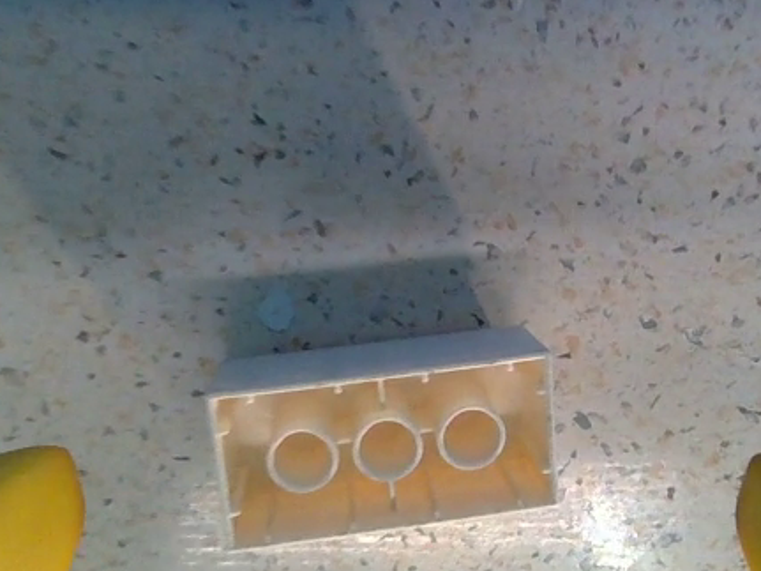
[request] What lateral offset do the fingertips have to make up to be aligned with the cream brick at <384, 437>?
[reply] left by 4 mm
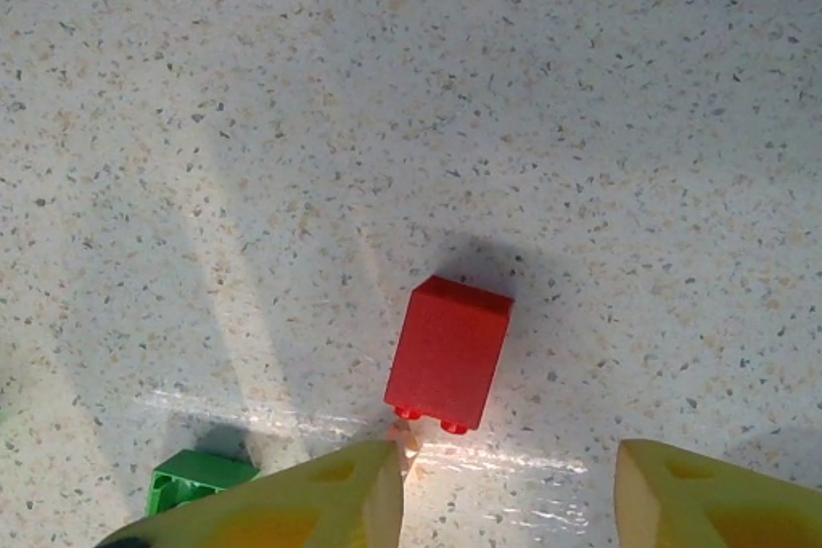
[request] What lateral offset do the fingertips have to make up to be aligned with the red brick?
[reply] left by 17 mm
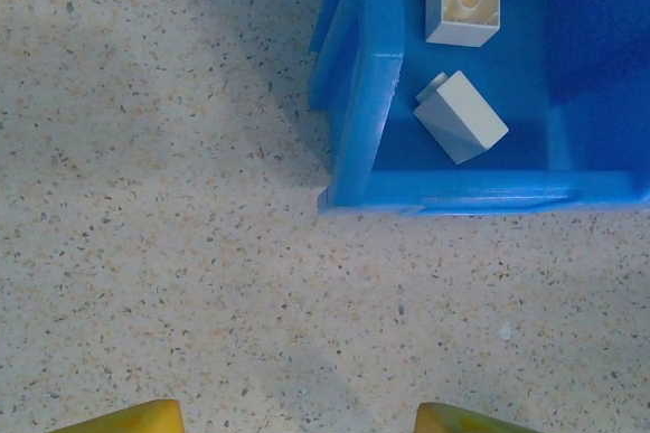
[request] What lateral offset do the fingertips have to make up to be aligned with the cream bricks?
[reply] right by 77 mm
